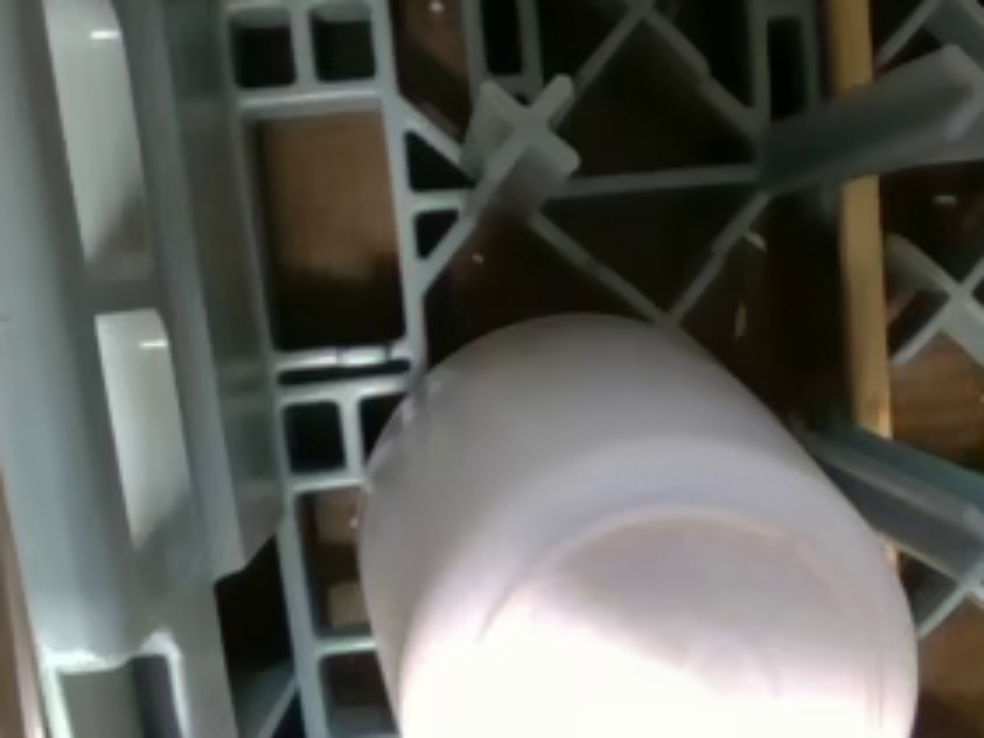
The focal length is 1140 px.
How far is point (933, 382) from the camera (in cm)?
22.6
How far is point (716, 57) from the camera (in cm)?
20.2
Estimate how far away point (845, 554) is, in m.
0.119
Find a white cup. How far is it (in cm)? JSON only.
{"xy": [628, 582], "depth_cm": 11.6}
